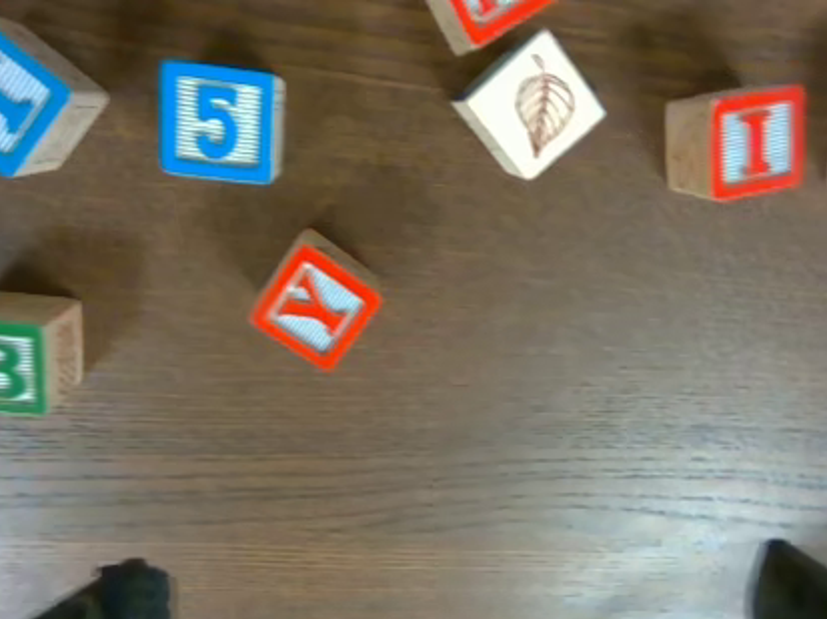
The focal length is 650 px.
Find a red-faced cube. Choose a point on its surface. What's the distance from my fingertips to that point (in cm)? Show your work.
Where the fingertips would meet: at (432, 592), depth ~ 9.5 cm
Red-faced cube: at (315, 309), depth ~ 20.0 cm
Ahead = object depth - fingertip depth = 20.0 - 9.5 = 10.5 cm
Right of the fingertips ~ -3.7 cm
Down from the fingertips ~ -5.0 cm
Distance = sqrt(ahead**2 + right**2 + down**2) = sqrt(10.5**2 + (-3.7)**2 + (-5.0)**2) = 12.2 cm
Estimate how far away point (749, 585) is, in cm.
30.3
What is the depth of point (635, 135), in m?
0.224
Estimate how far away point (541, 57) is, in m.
0.183
